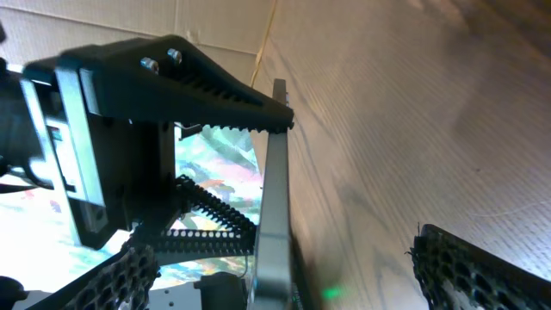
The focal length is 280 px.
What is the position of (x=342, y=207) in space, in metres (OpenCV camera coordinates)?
(0.090, 0.069, 0.362)

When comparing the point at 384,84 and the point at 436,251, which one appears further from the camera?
the point at 384,84

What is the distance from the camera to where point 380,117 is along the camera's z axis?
1.001 ft

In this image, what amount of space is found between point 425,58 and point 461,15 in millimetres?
41

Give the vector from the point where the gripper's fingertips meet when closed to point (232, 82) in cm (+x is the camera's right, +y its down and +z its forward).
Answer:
(-1.8, -6.7, 3.3)

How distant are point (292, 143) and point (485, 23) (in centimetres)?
34.4

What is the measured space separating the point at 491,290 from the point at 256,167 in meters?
0.966

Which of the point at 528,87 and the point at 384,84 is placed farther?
the point at 384,84

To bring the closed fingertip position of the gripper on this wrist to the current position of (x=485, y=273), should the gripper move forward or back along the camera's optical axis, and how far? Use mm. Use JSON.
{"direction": "back", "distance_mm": 30}

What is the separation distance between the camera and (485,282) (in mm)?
63

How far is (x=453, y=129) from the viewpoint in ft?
0.743

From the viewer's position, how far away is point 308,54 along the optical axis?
47.9 centimetres

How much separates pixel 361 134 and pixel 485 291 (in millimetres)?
283

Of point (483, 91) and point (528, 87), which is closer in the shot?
point (528, 87)

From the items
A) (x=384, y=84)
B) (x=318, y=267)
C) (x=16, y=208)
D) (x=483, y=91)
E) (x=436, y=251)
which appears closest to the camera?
(x=436, y=251)

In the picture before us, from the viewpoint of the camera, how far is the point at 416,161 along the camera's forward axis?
0.258m

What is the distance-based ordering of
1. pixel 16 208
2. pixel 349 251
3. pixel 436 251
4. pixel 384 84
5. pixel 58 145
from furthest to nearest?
pixel 16 208
pixel 349 251
pixel 384 84
pixel 58 145
pixel 436 251

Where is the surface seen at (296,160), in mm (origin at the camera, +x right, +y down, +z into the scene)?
(42, 12, 498)

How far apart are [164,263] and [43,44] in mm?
711

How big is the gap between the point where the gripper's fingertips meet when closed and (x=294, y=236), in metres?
0.411

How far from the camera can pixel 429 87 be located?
25.0 centimetres

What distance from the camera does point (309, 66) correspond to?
18.60 inches

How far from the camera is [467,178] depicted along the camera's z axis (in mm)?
213

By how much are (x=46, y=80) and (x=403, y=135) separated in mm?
274

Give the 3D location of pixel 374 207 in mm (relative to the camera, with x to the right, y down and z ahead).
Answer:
(112, 60, 305)

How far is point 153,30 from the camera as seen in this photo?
2.107 feet

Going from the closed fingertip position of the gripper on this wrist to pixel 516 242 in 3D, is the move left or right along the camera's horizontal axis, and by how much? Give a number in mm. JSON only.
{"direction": "right", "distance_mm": 160}
